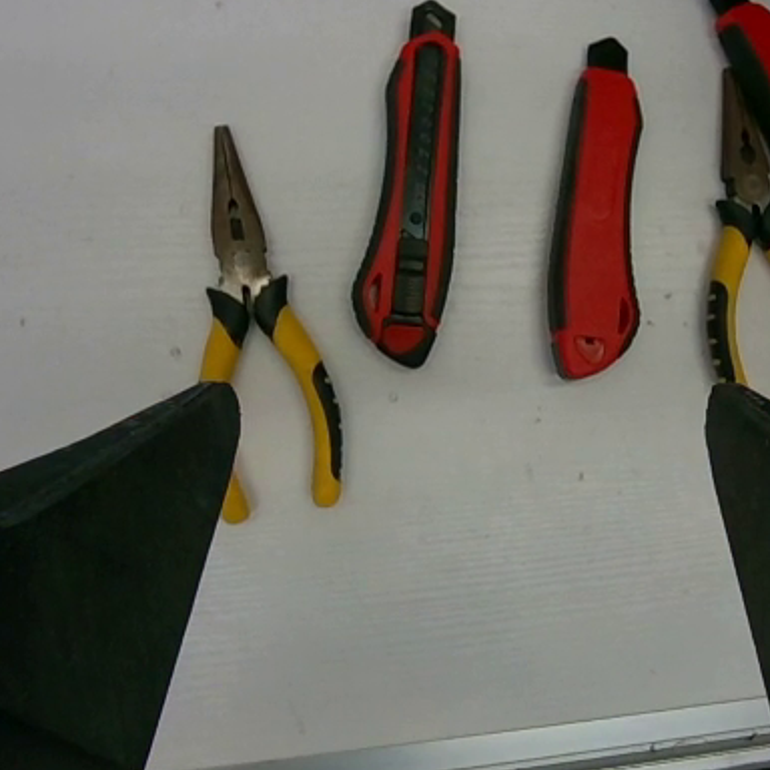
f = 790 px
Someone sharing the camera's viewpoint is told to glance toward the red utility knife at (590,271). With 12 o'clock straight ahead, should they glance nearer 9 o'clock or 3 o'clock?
3 o'clock
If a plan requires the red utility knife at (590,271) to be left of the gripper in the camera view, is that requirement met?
no
